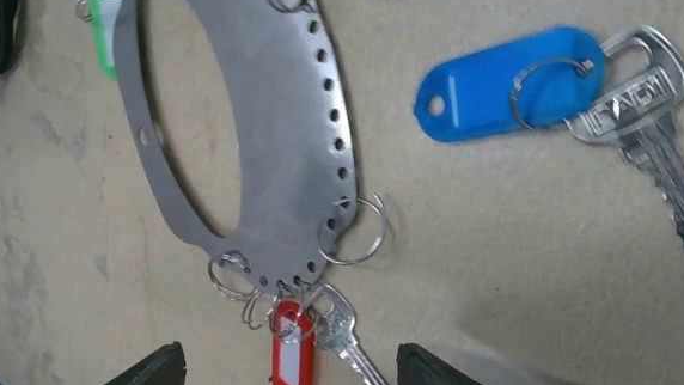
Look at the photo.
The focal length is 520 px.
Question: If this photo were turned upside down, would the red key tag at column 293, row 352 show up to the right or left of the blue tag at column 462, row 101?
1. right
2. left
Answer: 1

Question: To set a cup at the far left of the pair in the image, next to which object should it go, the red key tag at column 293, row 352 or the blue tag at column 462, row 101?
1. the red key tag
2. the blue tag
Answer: 1

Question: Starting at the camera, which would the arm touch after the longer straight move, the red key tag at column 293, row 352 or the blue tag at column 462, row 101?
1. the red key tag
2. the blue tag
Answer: 1

